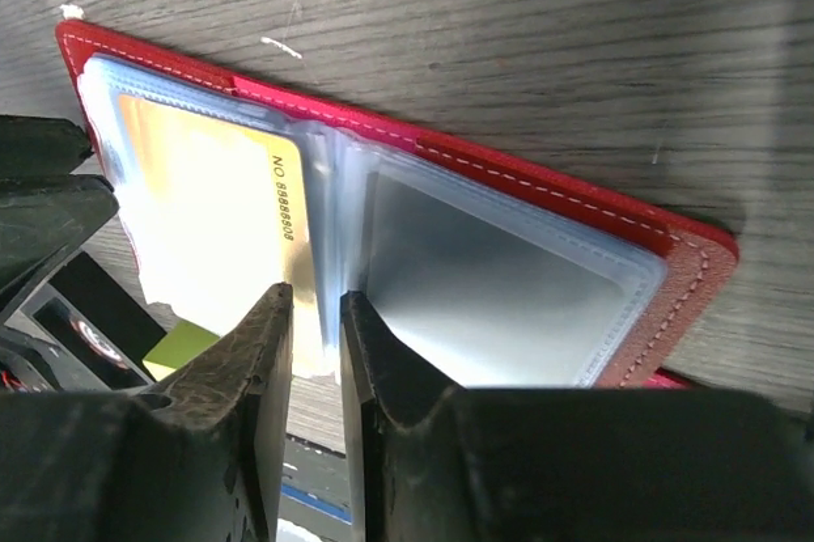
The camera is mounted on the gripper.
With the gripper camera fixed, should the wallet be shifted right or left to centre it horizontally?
Left.
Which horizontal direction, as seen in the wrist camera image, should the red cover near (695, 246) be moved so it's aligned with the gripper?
Left.
